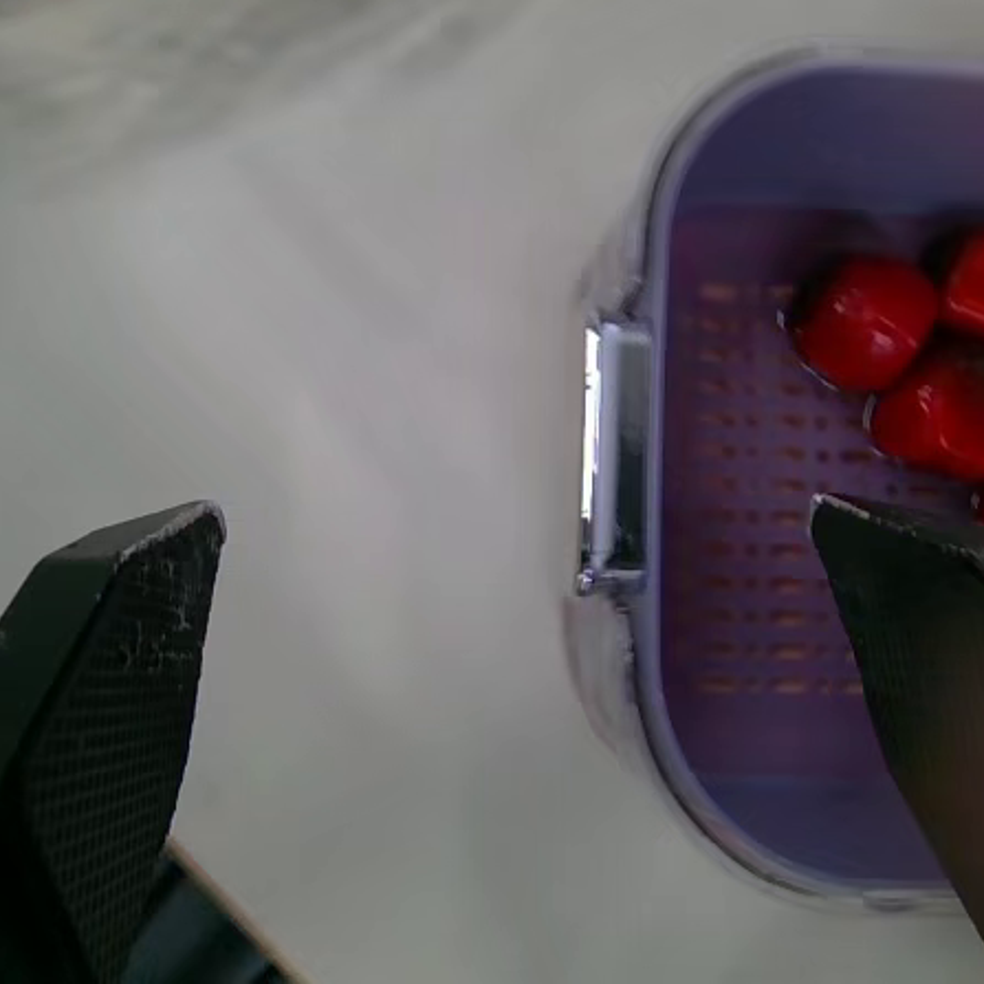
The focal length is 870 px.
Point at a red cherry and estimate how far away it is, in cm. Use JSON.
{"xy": [864, 324], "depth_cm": 19.2}
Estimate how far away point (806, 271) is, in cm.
20.7
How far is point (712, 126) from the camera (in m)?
0.146
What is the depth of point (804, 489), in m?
0.209
